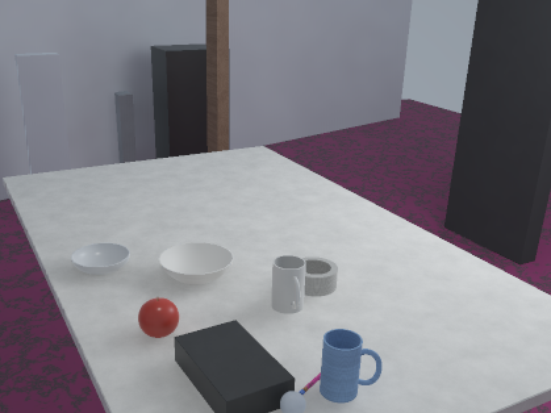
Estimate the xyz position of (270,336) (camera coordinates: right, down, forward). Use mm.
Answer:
(-11, 261, 1236)

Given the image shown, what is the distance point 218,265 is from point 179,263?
96mm

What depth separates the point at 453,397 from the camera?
3.519 feet

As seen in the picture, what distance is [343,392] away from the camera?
40.98 inches

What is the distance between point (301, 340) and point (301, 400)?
236 mm

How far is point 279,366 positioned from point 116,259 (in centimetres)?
63.2

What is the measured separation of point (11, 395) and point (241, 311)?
119.9cm

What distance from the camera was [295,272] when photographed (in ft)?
4.222

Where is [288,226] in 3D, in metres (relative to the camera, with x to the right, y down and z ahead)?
(0.037, 0.059, 1.771)

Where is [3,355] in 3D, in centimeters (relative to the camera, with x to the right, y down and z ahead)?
(-102.5, 56.2, 228.9)

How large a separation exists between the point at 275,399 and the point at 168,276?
0.535 meters

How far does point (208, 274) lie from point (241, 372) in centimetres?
37.9

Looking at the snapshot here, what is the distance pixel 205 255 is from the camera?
4.987ft

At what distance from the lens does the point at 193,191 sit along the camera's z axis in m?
2.028

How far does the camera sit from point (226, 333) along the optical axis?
114.3cm

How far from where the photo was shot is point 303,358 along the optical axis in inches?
45.97

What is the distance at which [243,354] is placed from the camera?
1.081 m

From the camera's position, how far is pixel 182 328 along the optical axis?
4.108 ft
